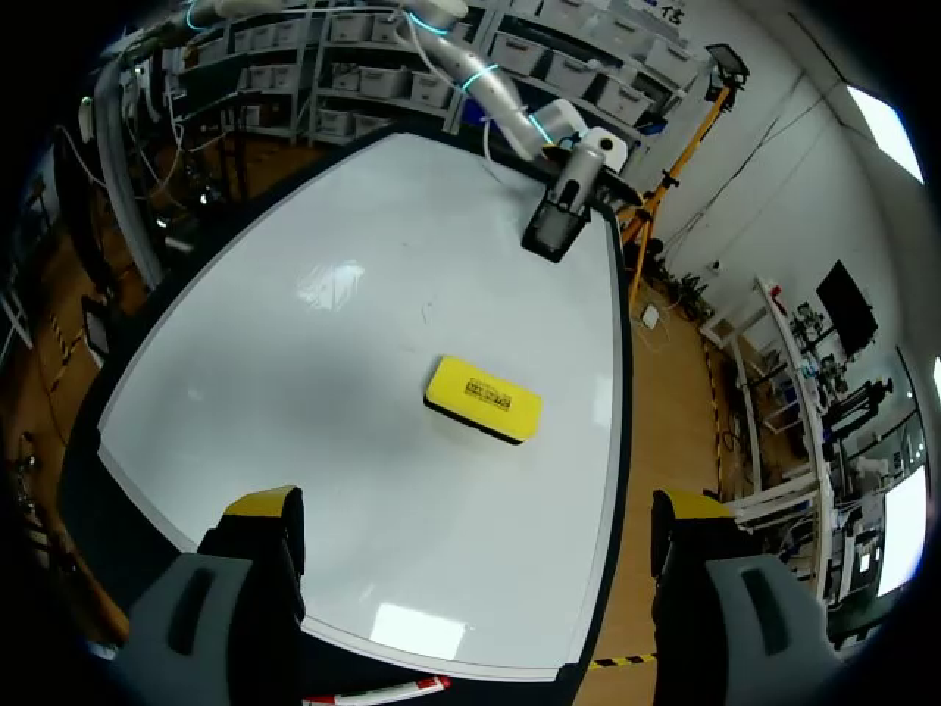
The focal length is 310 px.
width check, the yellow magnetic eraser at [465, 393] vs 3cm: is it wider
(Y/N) Y
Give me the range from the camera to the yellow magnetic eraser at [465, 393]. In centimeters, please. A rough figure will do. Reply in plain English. The yellow magnetic eraser at [465, 393] sits 29cm from the camera.
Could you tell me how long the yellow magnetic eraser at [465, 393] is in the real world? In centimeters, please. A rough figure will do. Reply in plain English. In real life, the yellow magnetic eraser at [465, 393] is about 11cm long.
